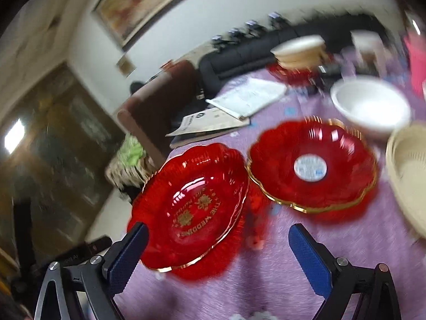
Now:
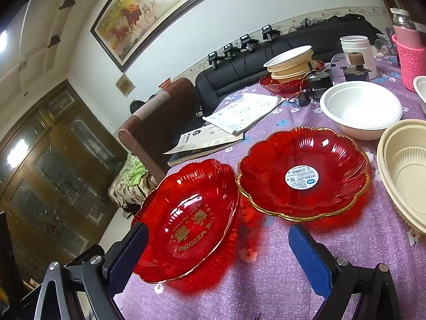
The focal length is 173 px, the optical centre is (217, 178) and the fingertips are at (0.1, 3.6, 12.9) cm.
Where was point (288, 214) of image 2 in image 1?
[296, 203]
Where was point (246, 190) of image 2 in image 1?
[256, 177]
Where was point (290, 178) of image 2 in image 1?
[299, 168]
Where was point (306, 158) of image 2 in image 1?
[315, 149]
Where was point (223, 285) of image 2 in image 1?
[230, 273]
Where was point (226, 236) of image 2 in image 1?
[234, 224]
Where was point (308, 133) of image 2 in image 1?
[317, 125]
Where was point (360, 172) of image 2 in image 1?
[367, 168]
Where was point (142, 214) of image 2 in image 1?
[143, 197]
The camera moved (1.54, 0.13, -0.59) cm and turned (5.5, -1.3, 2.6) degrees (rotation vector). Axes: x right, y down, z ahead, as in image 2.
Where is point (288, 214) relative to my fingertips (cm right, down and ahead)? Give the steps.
Match in image 1: (296, 203)
Lens distortion: too large to triangulate
Depth ≈ 15.3 cm
Right of the camera ≈ 6.8 cm
Down from the camera ≈ 3.5 cm
Offset = (right, down, depth) - fingertips = (6.8, 3.5, 15.3) - (0.1, 3.6, 12.9) = (6.7, -0.1, 2.4) cm
Would closing now pinch that exact spot? no
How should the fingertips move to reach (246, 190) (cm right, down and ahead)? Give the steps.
Match in image 1: (256, 177)
Lens distortion: small
Without the rotation = (256, 177) rotated by (-5.5, 1.3, -2.6) degrees = (261, 192)
Parallax in x = 261 - 246 = 15 px
Pixels from centre = 261 - 217 = 44 px
Depth = (focal length · move right - pixels from centre · move ahead) / parallax = (173 · 1.54 - 44 · (-0.59)) / 15 = (266.42 - (-25.96)) / 15 = 292.38 / 15 = 19.5 cm
Right of the camera = (x - centre x) · depth / focal length = (246 - 217) · 19.5 / 173 = 3.3 cm
Down from the camera = (y - centre y) · depth / focal length = (190 - 178) · 19.5 / 173 = 1.4 cm
Offset = (right, down, depth) - fingertips = (3.3, 1.4, 19.5) - (0.1, 3.6, 12.9) = (3.2, -2.2, 6.6) cm
Would closing now pinch that exact spot? no
